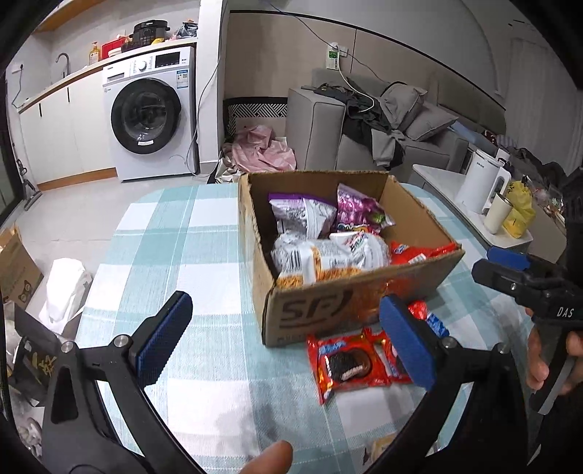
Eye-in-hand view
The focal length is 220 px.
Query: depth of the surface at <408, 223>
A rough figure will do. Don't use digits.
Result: three hundred ten millimetres
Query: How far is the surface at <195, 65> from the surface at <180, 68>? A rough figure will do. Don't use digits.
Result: one hundred thirty-eight millimetres
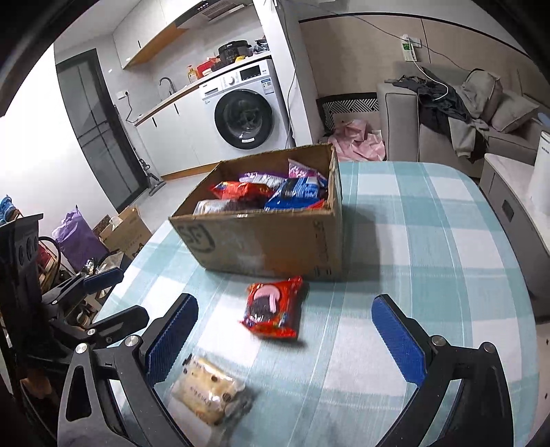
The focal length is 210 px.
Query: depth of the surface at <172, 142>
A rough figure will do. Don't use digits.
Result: one thousand nine hundred fifty-seven millimetres
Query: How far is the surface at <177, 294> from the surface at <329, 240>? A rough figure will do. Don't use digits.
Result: two hundred fifty-six millimetres
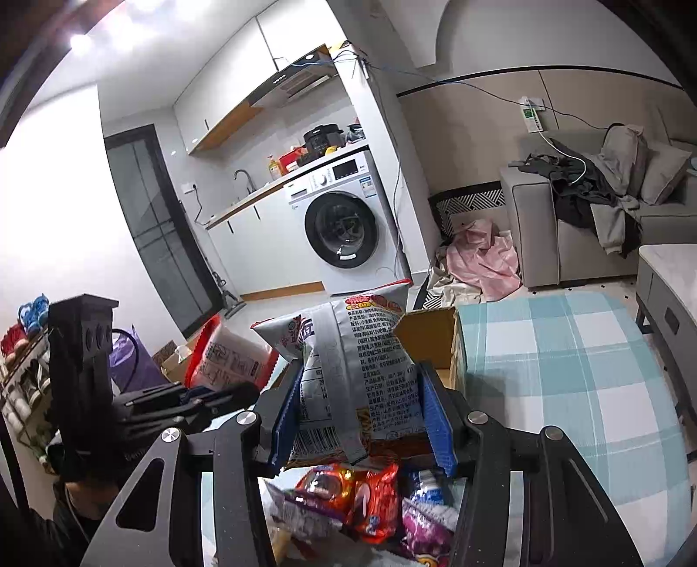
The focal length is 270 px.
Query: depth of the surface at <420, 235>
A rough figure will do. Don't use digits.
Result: one thousand six hundred thirty-eight millimetres
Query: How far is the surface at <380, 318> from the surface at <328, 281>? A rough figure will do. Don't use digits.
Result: one thousand nine hundred ninety-three millimetres
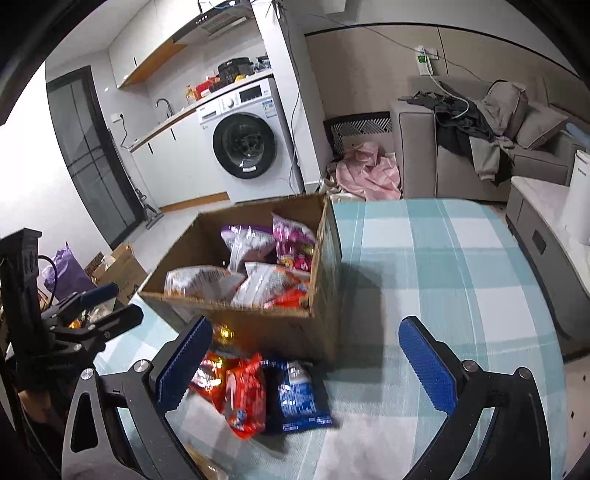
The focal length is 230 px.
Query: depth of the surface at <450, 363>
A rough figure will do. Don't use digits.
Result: sixty-four millimetres
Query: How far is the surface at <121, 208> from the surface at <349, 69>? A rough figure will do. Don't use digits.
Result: two thousand seven hundred thirty-one millimetres
